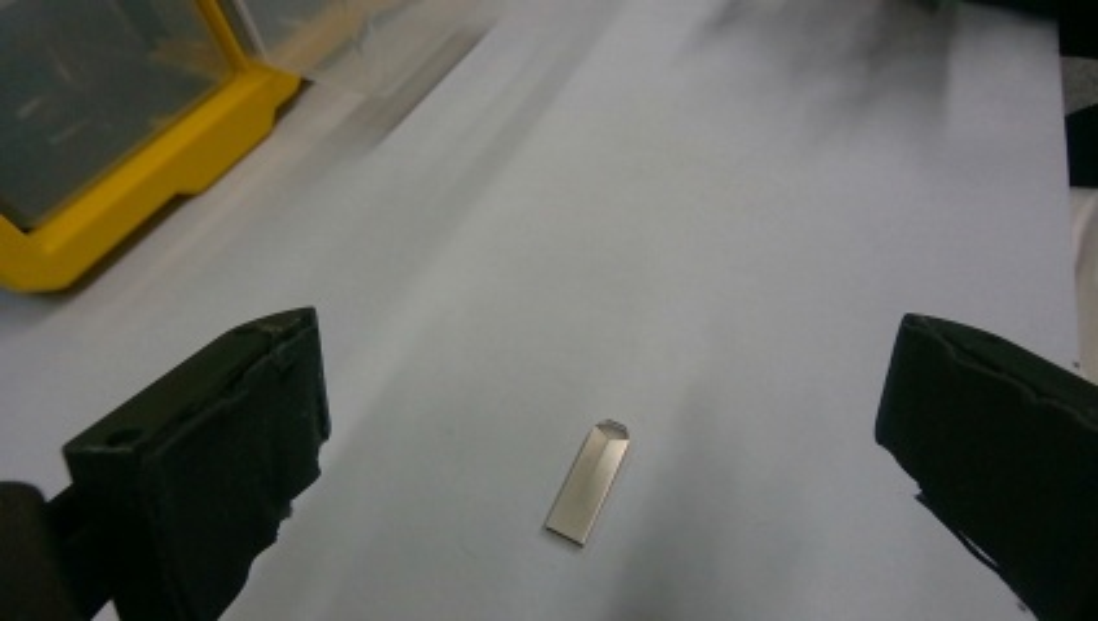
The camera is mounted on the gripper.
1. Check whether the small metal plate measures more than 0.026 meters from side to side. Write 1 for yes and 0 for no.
0
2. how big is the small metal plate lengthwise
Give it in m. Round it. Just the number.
0.04
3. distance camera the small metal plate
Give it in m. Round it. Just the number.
0.17
